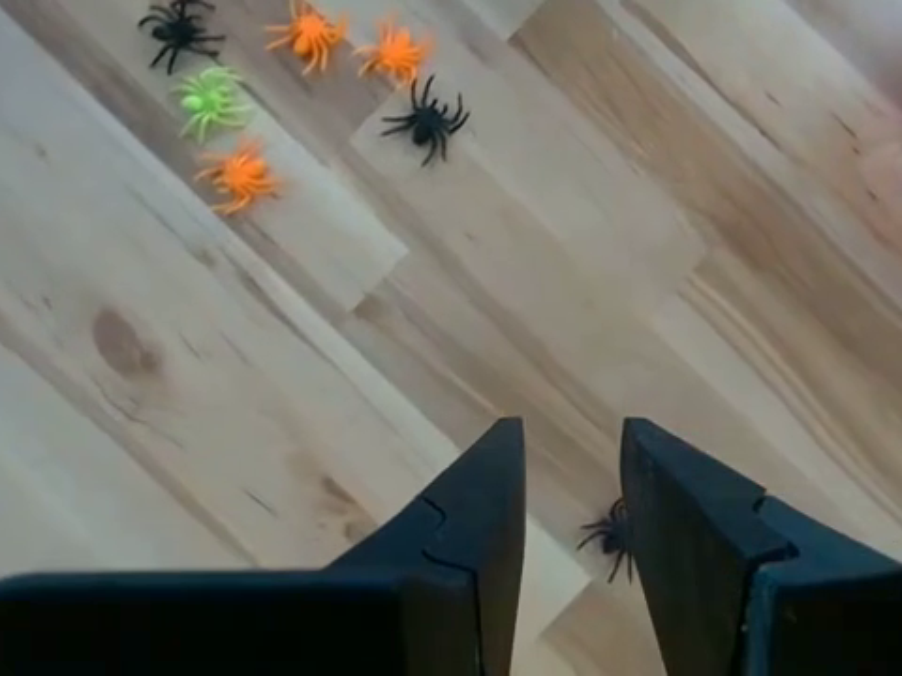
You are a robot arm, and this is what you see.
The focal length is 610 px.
lateral/vertical alignment correction for the small orange spider trinket at (x=395, y=57)
Roughly is fine. left 6 cm, up 8 cm
lateral/vertical alignment correction for the green spider at (x=207, y=87)
Roughly is fine. left 14 cm, up 7 cm
Estimate the distance between the camera and the small orange spider trinket at (x=395, y=57). Roughly is fine. around 25 cm
Compute the distance along the gripper's forward axis from the finger tips to the green spider at (x=207, y=87). Roughly is fine. around 17 cm
